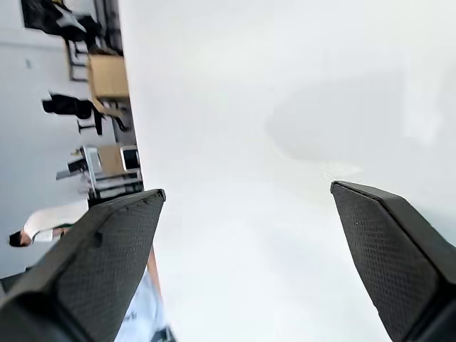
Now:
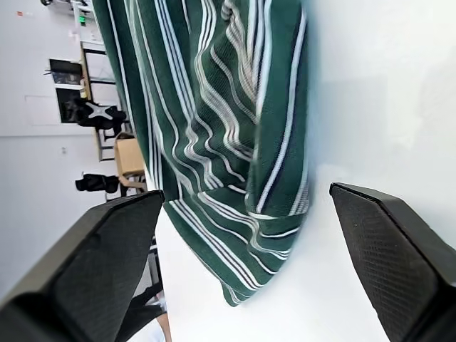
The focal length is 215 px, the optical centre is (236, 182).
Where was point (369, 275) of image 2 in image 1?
on the gripper
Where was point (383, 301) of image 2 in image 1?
on the gripper
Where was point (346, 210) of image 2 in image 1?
on the gripper
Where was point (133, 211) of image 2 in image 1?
on the gripper
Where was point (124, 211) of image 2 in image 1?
on the gripper
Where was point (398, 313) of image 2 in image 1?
on the gripper
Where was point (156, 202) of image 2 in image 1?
on the gripper
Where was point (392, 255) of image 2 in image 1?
on the gripper
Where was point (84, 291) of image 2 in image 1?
on the gripper
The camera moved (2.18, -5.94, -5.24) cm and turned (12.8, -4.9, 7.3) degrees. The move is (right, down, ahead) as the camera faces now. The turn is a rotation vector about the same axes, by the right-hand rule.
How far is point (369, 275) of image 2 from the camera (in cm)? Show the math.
Same point in image 1: it moves with the camera, so can't triangulate
Depth: about 7.4 cm
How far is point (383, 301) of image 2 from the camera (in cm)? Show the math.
Same point in image 1: it moves with the camera, so can't triangulate
Depth: about 6.7 cm
